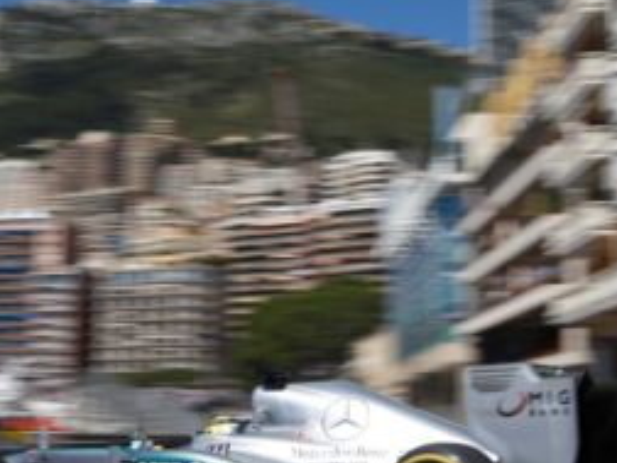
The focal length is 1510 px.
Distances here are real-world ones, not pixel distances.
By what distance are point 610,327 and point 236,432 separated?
135 ft

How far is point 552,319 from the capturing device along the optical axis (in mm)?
50520

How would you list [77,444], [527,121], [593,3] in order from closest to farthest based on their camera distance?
[77,444], [593,3], [527,121]

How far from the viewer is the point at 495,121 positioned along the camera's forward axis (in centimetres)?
7215

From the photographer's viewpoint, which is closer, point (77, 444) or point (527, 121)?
point (77, 444)

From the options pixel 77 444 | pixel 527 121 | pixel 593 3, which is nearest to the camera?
pixel 77 444

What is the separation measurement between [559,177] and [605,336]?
5.92 meters

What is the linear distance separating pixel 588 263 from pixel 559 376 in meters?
45.1

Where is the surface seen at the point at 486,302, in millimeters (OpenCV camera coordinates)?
(8060, 3216, 69076)

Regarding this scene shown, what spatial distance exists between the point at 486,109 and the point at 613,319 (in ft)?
96.7

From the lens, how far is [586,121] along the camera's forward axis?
2029 inches

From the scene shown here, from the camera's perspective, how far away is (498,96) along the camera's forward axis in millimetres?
72480

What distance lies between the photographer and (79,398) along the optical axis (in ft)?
80.5

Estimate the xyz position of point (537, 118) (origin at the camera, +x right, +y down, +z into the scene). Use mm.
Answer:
(9047, -4455, 59857)

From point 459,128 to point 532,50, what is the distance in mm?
13208

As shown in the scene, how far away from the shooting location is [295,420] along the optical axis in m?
8.89

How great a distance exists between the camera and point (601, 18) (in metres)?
50.1

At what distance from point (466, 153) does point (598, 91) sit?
2652cm

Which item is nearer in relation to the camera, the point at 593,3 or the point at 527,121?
the point at 593,3

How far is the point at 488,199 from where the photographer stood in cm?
7009

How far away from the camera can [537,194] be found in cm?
6097

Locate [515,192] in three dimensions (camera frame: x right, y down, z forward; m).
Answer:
(8.73, -1.66, 64.05)
